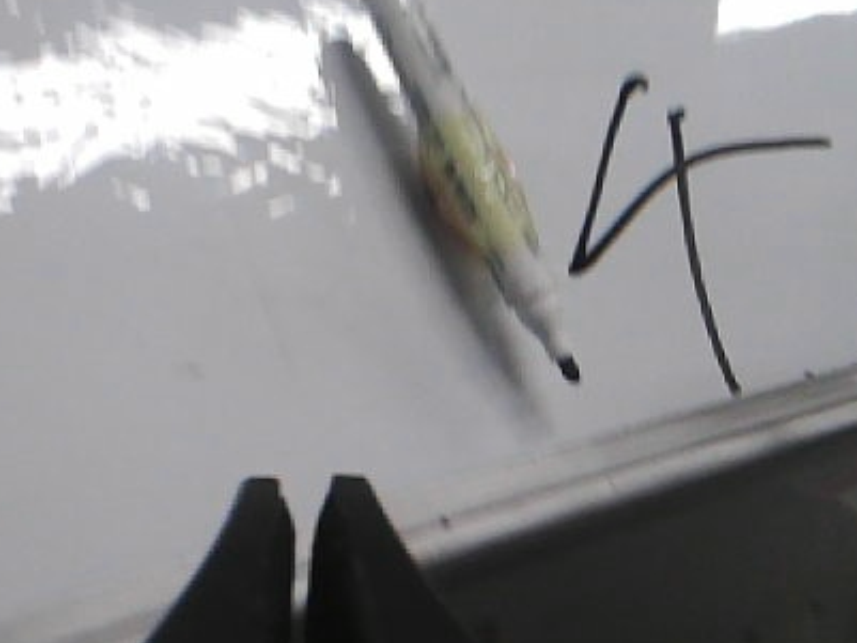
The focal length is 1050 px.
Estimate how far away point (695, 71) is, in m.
0.370
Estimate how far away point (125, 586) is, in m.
0.255
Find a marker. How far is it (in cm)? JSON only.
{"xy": [471, 180], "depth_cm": 29.7}
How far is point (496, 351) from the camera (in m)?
0.309
